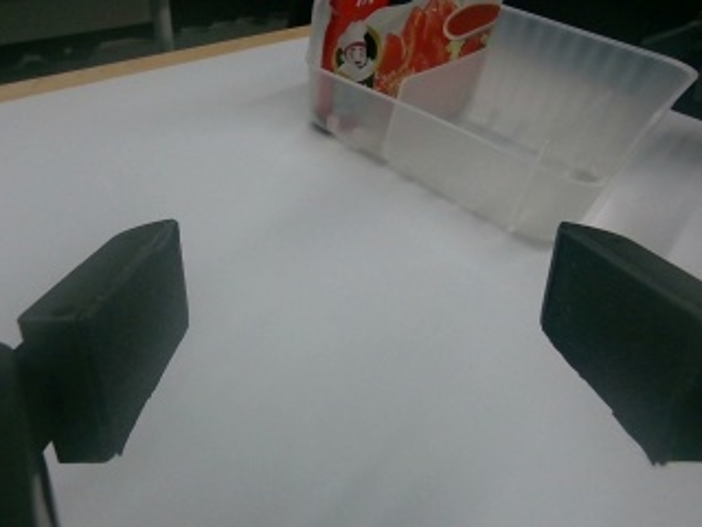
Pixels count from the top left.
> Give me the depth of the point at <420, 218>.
313mm
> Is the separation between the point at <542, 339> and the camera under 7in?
No
